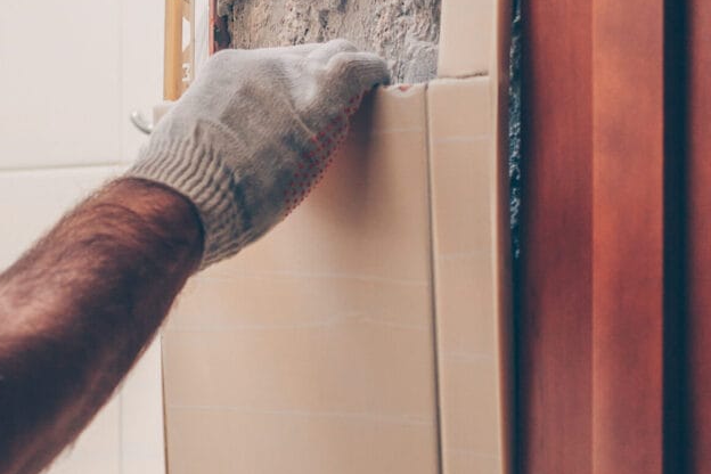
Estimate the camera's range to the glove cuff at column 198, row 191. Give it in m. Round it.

About 1.10 m.

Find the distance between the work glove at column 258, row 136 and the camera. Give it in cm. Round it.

Depth: 112 cm.

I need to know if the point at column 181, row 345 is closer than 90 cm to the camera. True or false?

False.

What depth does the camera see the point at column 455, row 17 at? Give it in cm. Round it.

109 cm.

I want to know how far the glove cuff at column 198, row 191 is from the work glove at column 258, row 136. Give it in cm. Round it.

My estimate is 6 cm.

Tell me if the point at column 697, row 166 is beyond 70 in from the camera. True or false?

False.

